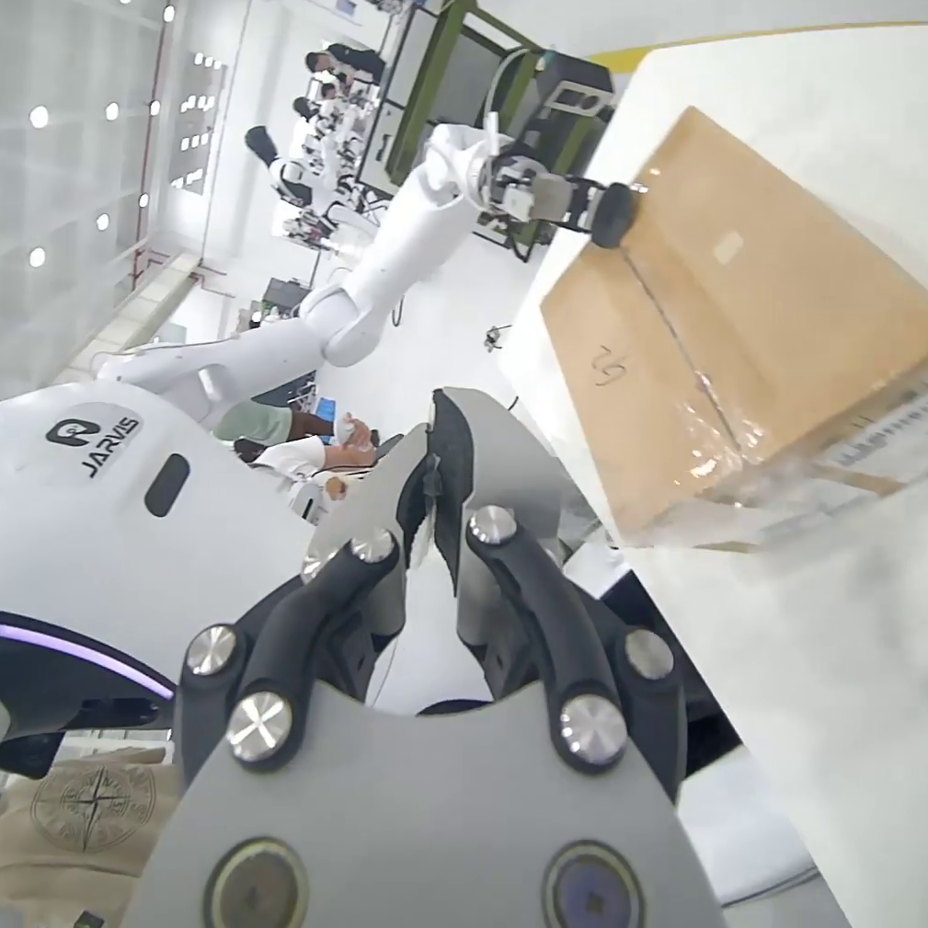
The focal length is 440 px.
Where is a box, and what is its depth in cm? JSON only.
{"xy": [759, 372], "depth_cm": 27.0}
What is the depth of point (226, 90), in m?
5.379
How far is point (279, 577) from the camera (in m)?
0.408
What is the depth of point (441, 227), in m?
0.568
